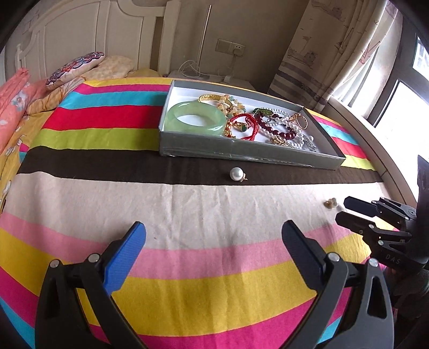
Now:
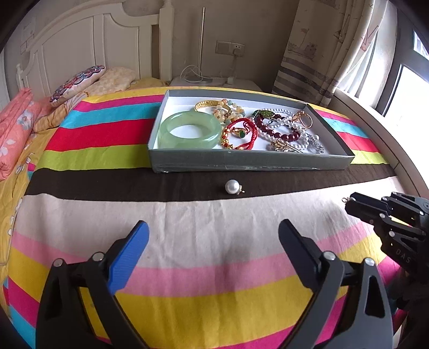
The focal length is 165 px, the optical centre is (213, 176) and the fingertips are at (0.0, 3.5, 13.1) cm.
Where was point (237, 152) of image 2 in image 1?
[242, 142]
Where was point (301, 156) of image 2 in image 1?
[299, 153]
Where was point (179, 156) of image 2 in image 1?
[188, 140]
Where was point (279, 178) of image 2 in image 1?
[277, 170]
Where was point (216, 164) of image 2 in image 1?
[222, 152]
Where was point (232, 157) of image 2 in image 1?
[237, 146]
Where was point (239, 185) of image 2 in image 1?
[243, 172]
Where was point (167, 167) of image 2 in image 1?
[174, 151]
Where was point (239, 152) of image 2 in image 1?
[243, 142]
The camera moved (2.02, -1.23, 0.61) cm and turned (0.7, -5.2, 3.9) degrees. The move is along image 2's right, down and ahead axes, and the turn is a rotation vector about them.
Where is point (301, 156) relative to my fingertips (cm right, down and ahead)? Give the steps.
Same point in image 1: (299, 153)
Lens distortion: large, but it mostly cancels out here
Corrected for the turn = (299, 153) rotated by (-0.7, 5.2, -3.9) degrees = (317, 147)
Disparity in x = 317 - 301 = 16 px
Pixels from centre = 317 - 213 = 104 px
Depth = (focal length × move right - pixels from centre × move ahead) / disparity = (165 × 2.02 - 104 × 0.61) / 16 = (333.3 - 63.44) / 16 = 269.86 / 16 = 16.9 cm
Right of the camera ≈ 10.1 cm
Down from the camera ≈ -2.3 cm
From the fingertips = (right, down, depth) - fingertips = (10.1, -2.3, 16.9) - (0.0, 3.5, 13.1) = (10.1, -5.8, 3.8) cm
Between the fingers? no
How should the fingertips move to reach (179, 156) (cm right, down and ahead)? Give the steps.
Same point in image 1: (188, 140)
Lens distortion: small
Corrected for the turn = (188, 140) rotated by (-0.7, 5.2, -3.9) degrees = (201, 144)
Disparity in x = 201 - 179 = 22 px
Pixels from centre = 201 - 213 = -12 px
Depth = (focal length × move right - pixels from centre × move ahead) / disparity = (165 × 2.02 - (-12) × 0.61) / 22 = (333.3 - (-7.32)) / 22 = 340.62 / 22 = 15.5 cm
Right of the camera = (x - centre x) × depth / focal length = (179 - 213) × 15.5 / 165 = -3.2 cm
Down from the camera = (y - centre y) × depth / focal length = (156 - 176) × 15.5 / 165 = -1.9 cm
From the fingertips = (right, down, depth) - fingertips = (-3.2, -1.9, 15.5) - (0.0, 3.5, 13.1) = (-3.2, -5.4, 2.4) cm
Between the fingers? no
